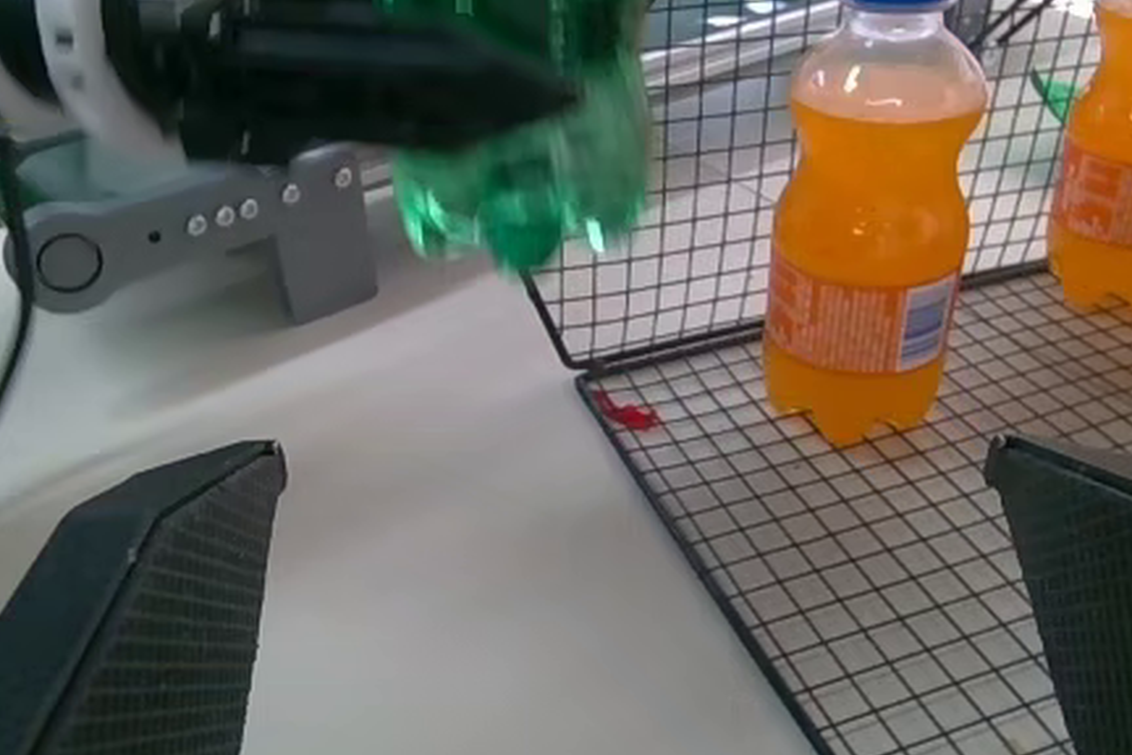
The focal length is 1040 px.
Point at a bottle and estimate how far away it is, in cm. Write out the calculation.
Position in the image: (889, 95)
Endpoints: (791, 176), (963, 197)
Apparent size = sqrt((963 - 791)**2 + (197 - 176)**2) = 173 px
Physical size ~ 5.1 cm
Depth = focal length * physical size / apparent size = 1040 * 5.1 / 173 = 30.7 cm
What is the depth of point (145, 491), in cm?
7.9
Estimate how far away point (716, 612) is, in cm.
29.5
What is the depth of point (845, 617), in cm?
28.9
